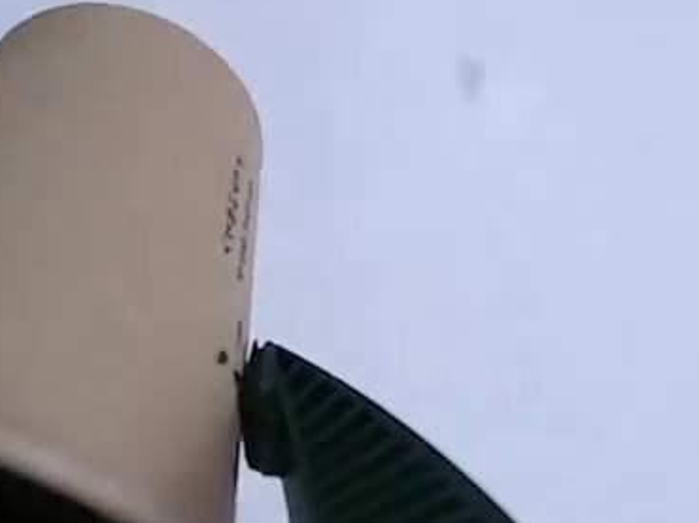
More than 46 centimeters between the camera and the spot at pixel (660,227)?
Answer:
No.
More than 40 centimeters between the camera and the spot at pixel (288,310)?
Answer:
No.
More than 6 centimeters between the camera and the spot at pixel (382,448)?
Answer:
Yes.
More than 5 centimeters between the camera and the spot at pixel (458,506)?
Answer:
Yes.
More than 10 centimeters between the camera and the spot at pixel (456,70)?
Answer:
Yes.
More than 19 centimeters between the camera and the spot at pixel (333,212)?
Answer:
Yes.
